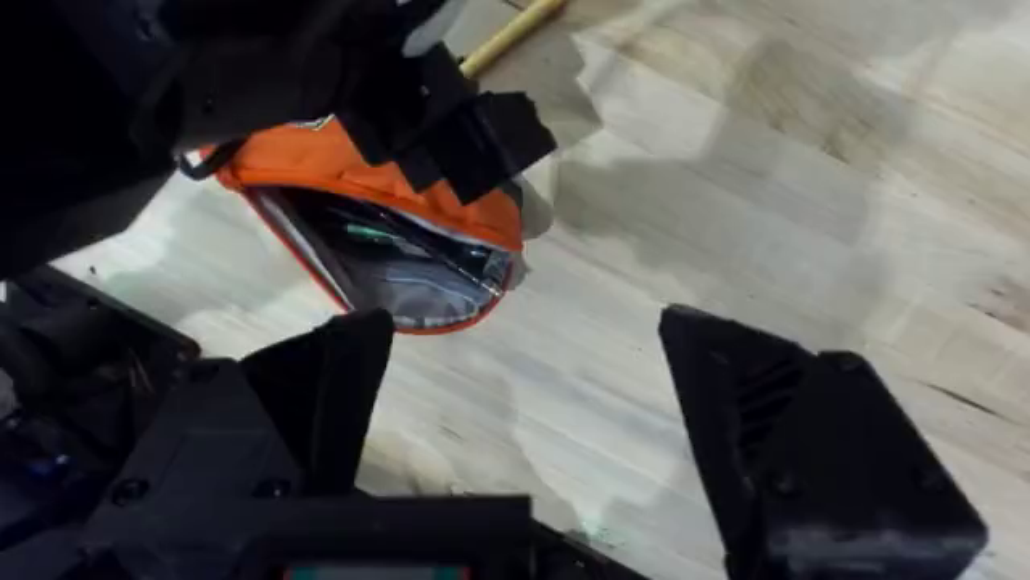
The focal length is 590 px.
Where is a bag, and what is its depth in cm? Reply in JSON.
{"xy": [406, 252], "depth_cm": 41.9}
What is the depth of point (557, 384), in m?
0.47
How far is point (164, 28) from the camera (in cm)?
12.0
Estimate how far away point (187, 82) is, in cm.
14.1
